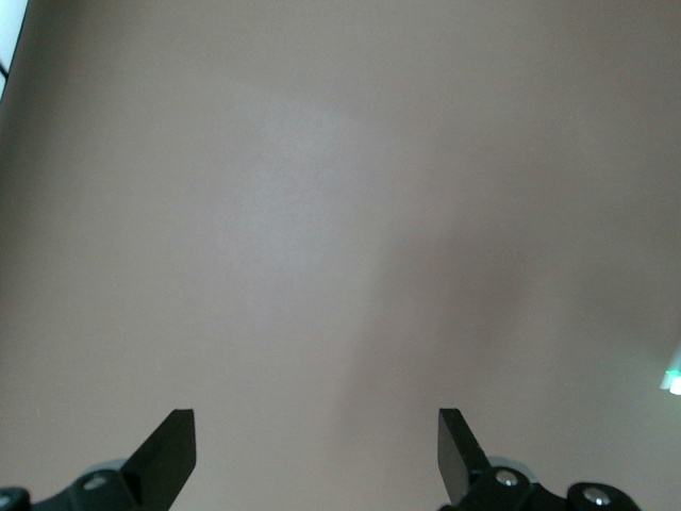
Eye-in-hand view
Query: Estimate the true distance between pixel column 178, row 208 and pixel column 624, row 445.
Result: 654 mm.
Query: Tell me if pixel column 178, row 208 is beyond 200 mm from the camera. Yes or no?
Result: Yes.
Query: how far away is pixel column 179, row 380 from the camera in this shot
Result: 532 mm.
Query: What's the range from the camera to pixel column 345, row 248?
Result: 522 mm.
